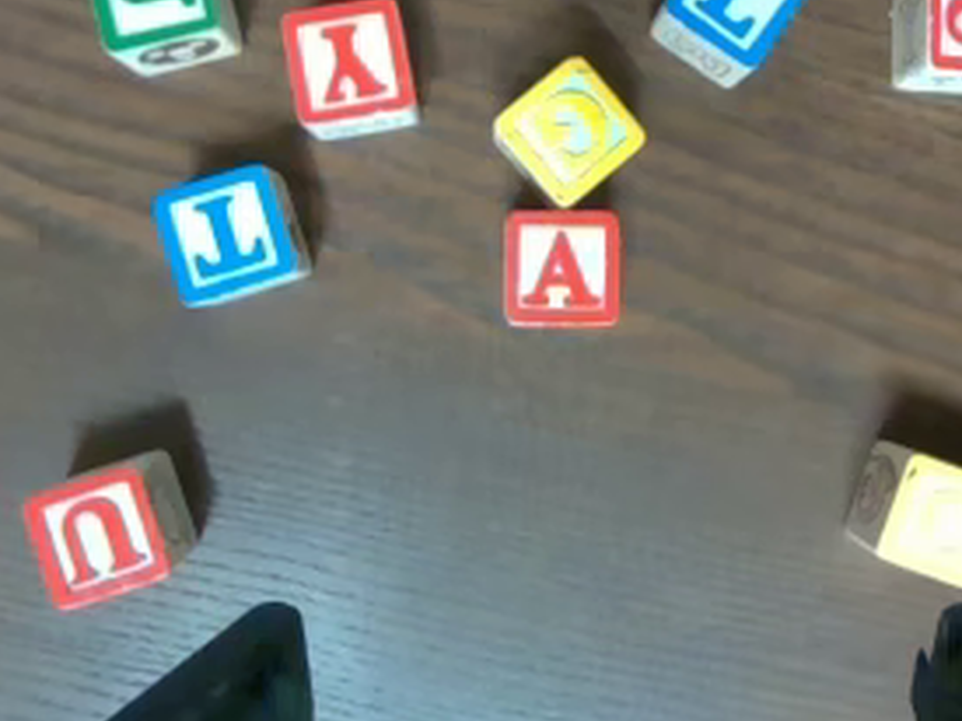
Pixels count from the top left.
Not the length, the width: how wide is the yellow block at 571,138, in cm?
Approx. 3.3 centimetres
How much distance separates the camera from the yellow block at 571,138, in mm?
Approx. 304 millimetres
